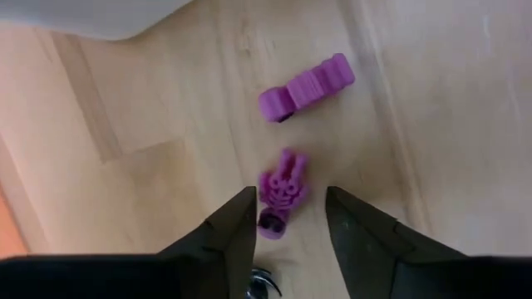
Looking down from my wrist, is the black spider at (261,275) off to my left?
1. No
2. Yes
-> 2
